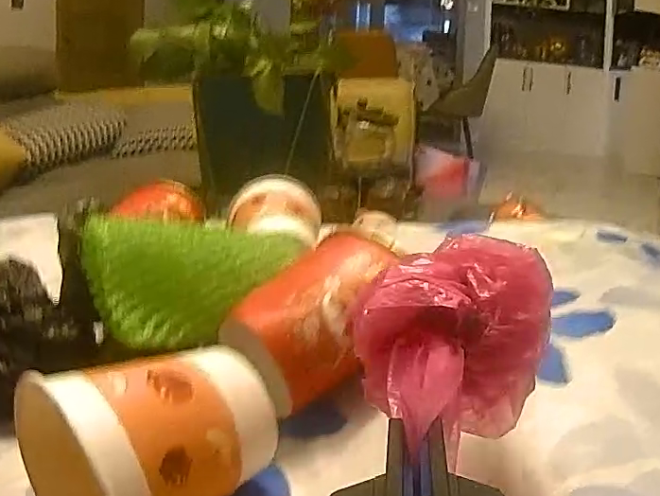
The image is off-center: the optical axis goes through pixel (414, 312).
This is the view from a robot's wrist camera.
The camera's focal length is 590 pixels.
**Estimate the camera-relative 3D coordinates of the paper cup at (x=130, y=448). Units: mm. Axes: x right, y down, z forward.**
(-84, 44, 155)

